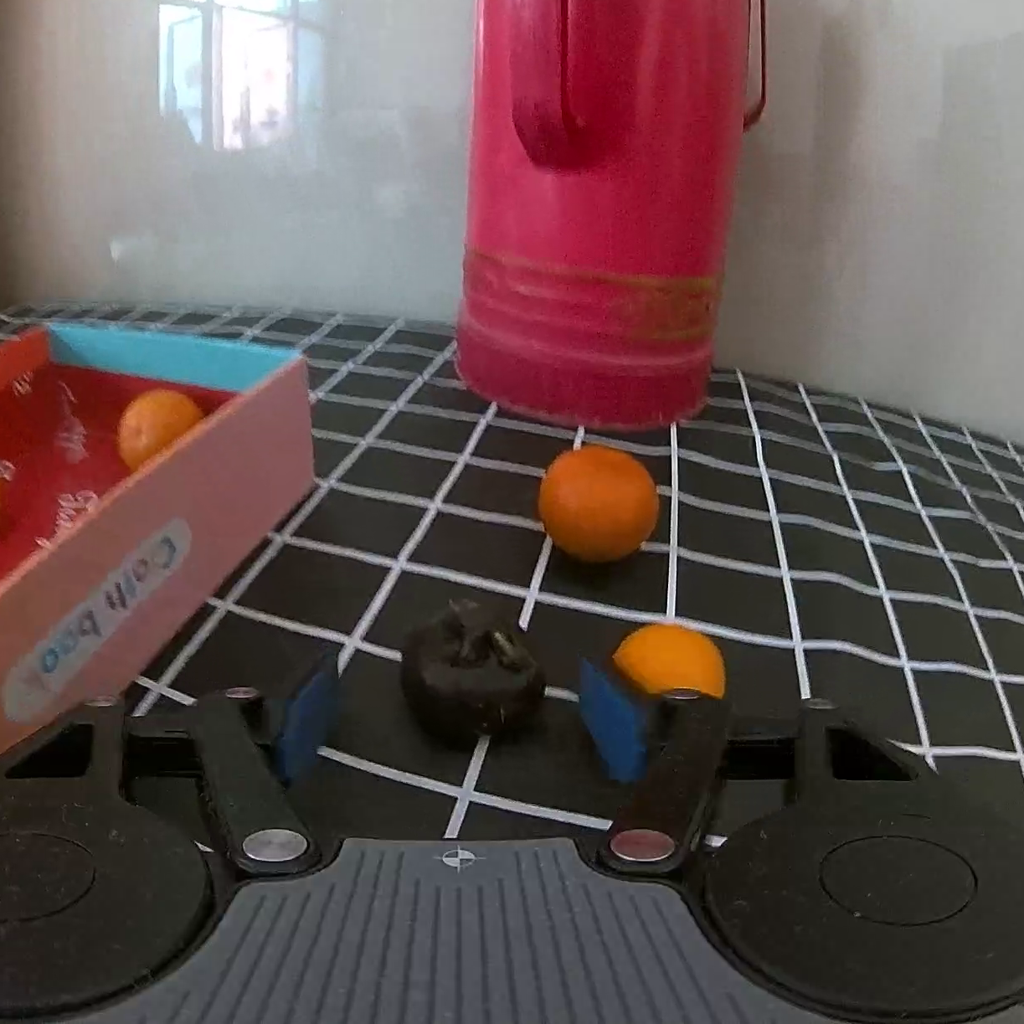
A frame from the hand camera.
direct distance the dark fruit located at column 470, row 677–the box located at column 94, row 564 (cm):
9.9
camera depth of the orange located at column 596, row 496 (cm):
20.1
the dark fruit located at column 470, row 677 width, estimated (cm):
3.3
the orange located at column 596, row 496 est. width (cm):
4.1
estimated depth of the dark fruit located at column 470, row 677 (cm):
14.9
